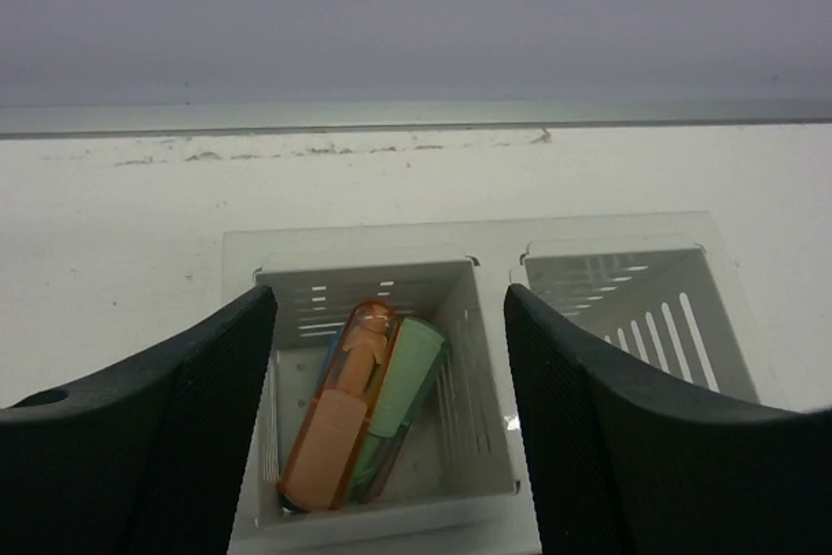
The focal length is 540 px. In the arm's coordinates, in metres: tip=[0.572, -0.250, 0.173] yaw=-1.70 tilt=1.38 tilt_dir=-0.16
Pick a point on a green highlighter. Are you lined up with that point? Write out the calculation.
Green highlighter: pixel (408, 377)
Going straight down, the gripper lands at: (367, 385)
Error right in the image ≈ 0.016 m
Error up in the image ≈ 0.005 m
Image right, in the arm's axes = (cos(yaw), sin(yaw)) = (cos(-1.70), sin(-1.70)) = (-0.129, -0.992)
Image up, in the arm's axes = (-sin(yaw), cos(yaw)) = (0.992, -0.129)
Move = error right × image right + error up × image up = 0.016 × (-0.129, -0.992) + 0.005 × (0.992, -0.129) = (0.003, -0.017) m
New position = tip + move = (0.572, -0.250) + (0.003, -0.017) = (0.575, -0.267) m
Distance to move = √(0.003² + (-0.017)²) = 0.017 m
Lined up (within 0.02 m)? 0.017 < 0.02, so yes
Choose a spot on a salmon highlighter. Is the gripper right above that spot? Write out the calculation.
Salmon highlighter: pixel (326, 445)
Going straight down, the gripper lands at: (367, 385)
Error right in the image ≈ -0.013 m
Error up in the image ≈ -0.022 m
Image right, in the arm's axes = (cos(yaw), sin(yaw)) = (cos(-1.70), sin(-1.70)) = (-0.129, -0.992)
Image up, in the arm's axes = (-sin(yaw), cos(yaw)) = (0.992, -0.129)
Move = error right × image right + error up × image up = -0.013 × (-0.129, -0.992) + (-0.022) × (0.992, -0.129) = (-0.020, 0.016) m
New position = tip + move = (0.572, -0.250) + (-0.020, 0.016) = (0.552, -0.234) m
Distance to move = √((-0.020)² + 0.016²) = 0.026 m
Lined up (within 0.02 m)? 0.026 ≥ 0.02, so no
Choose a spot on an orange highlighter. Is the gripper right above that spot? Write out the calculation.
Orange highlighter: pixel (364, 340)
Going straight down, the gripper lands at: (367, 385)
Error right in the image ≈ -0.002 m
Error up in the image ≈ 0.017 m
Image right, in the arm's axes = (cos(yaw), sin(yaw)) = (cos(-1.70), sin(-1.70)) = (-0.129, -0.992)
Image up, in the arm's axes = (-sin(yaw), cos(yaw)) = (0.992, -0.129)
Move = error right × image right + error up × image up = -0.002 × (-0.129, -0.992) + 0.017 × (0.992, -0.129) = (0.017, 0.000) m
New position = tip + move = (0.572, -0.250) + (0.017, 0.000) = (0.589, -0.250) m
Distance to move = √(0.017² + 0.000²) = 0.017 m
Lined up (within 0.02 m)? 0.017 < 0.02, so yes
